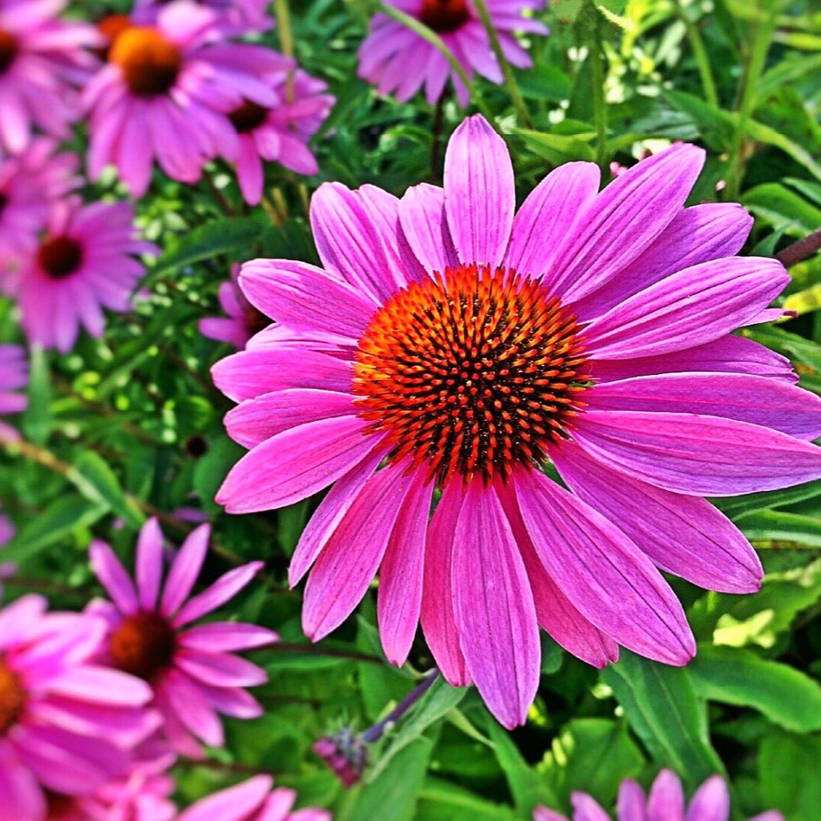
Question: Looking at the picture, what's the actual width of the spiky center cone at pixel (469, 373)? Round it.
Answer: 3 cm

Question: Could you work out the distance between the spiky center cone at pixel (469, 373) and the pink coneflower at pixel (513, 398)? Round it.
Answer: 1 cm

